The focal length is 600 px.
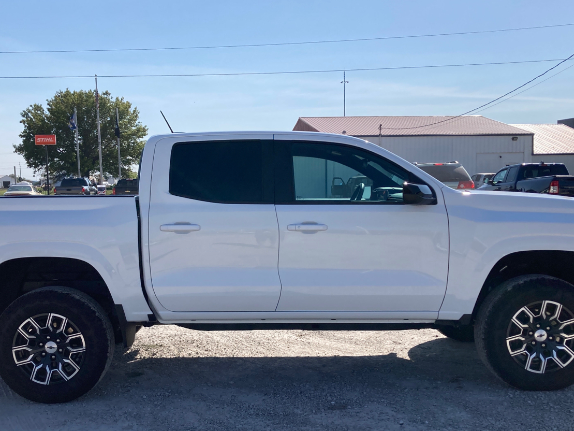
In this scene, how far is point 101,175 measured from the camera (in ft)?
187

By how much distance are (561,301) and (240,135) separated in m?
2.82

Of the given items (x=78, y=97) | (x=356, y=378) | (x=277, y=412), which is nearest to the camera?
(x=277, y=412)

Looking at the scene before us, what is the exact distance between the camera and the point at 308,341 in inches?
257

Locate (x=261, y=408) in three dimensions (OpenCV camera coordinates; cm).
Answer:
(-19, 145, 443)

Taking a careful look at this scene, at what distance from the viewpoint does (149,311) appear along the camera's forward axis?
467 centimetres

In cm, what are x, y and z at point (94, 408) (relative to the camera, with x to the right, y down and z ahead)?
(-147, 147, 445)

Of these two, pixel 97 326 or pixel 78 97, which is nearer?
pixel 97 326

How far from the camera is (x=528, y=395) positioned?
471cm

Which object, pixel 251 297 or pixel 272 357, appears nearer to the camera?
pixel 251 297

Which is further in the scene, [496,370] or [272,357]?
[272,357]

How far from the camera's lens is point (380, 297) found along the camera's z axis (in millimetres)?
4720

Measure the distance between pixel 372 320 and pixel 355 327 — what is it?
0.17 metres

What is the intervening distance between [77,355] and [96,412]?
0.46 m

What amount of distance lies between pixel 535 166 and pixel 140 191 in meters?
17.4

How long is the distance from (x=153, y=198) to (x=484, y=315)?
2.74 m

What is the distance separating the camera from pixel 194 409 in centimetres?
443

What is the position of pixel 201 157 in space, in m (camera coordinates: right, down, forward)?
(-0.70, -0.47, 4.88)

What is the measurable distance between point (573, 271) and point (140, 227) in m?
3.58

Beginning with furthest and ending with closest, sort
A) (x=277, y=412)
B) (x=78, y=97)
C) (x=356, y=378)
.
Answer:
(x=78, y=97), (x=356, y=378), (x=277, y=412)

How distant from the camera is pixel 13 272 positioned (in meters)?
4.79

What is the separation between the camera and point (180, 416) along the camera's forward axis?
14.1 ft

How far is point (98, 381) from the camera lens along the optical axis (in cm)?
457
